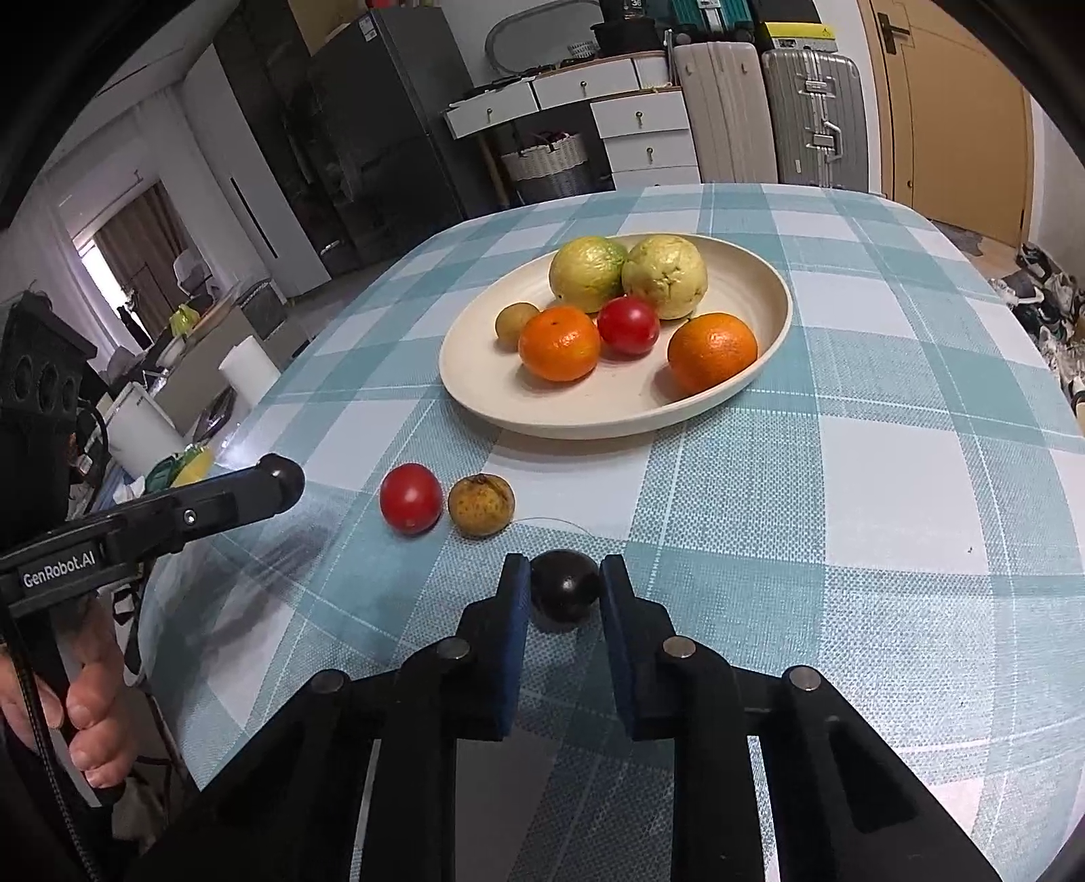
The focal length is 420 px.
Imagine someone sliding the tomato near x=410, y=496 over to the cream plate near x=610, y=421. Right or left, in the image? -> right
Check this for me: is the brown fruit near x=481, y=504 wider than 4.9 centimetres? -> no
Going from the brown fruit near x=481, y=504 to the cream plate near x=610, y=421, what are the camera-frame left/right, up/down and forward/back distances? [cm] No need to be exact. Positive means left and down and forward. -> -5, -3, 0
